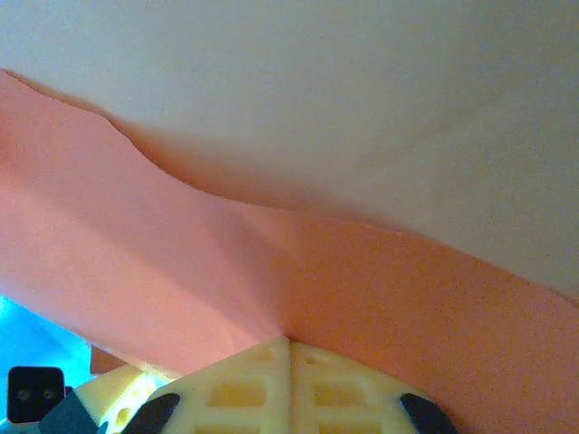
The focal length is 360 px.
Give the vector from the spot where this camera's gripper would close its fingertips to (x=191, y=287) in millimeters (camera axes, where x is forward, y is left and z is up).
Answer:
(9, 29, 17)

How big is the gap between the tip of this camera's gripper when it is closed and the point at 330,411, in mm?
34

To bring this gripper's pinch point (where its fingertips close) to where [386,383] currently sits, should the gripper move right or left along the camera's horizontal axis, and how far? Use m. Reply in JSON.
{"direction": "right", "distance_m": 0.018}

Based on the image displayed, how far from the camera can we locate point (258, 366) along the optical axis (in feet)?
0.24

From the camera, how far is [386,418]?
2.28 inches

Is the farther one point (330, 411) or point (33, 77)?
point (33, 77)

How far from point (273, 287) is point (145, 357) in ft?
0.34

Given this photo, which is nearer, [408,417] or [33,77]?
[408,417]

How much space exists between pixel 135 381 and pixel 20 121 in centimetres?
17.5

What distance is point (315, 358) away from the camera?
7.9 cm

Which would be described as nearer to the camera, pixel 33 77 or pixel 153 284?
pixel 33 77

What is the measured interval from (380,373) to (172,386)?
0.04 m

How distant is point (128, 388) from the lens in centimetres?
21.7

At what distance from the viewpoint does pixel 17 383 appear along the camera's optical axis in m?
0.26

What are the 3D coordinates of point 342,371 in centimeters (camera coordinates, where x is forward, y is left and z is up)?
(7.3, -1.1, -3.1)

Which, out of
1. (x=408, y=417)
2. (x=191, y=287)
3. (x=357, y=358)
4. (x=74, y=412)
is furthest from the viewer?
(x=74, y=412)

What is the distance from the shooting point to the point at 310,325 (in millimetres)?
82

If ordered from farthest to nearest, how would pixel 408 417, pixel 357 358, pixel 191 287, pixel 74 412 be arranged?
pixel 74 412, pixel 191 287, pixel 357 358, pixel 408 417

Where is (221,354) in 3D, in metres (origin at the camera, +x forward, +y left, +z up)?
(0.114, 0.022, -0.043)

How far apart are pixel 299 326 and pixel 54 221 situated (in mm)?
98

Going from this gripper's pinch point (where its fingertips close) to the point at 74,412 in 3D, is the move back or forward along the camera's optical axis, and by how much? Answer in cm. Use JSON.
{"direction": "forward", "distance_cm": 11.7}

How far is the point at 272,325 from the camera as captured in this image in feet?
0.30

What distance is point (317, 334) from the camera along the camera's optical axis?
0.08 meters

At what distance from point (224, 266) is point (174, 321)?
46 mm

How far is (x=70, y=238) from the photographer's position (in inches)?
4.94

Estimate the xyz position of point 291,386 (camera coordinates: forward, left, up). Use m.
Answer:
(0.067, 0.000, -0.032)
